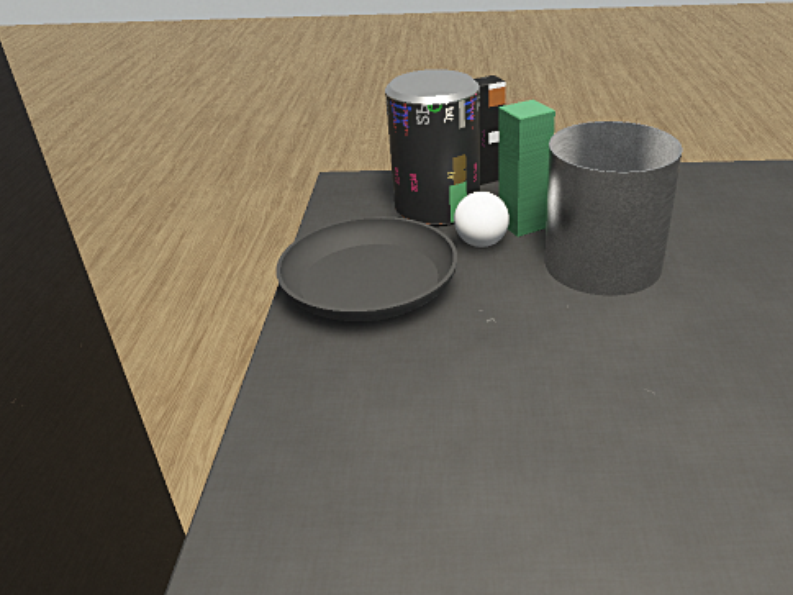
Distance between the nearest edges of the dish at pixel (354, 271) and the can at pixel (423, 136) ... 3 cm
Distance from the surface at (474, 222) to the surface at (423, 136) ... 8 cm
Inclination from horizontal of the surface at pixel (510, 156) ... 90 deg
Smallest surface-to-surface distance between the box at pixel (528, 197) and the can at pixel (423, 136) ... 2 cm
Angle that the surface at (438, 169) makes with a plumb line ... 0 deg
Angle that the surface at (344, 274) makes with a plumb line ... 90 deg
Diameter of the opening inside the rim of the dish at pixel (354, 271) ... 12 cm
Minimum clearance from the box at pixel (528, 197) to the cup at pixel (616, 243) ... 2 cm
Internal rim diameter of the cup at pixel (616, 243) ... 9 cm
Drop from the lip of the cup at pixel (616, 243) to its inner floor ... 9 cm
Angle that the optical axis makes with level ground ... 34 deg
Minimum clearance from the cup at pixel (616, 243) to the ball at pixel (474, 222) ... 3 cm
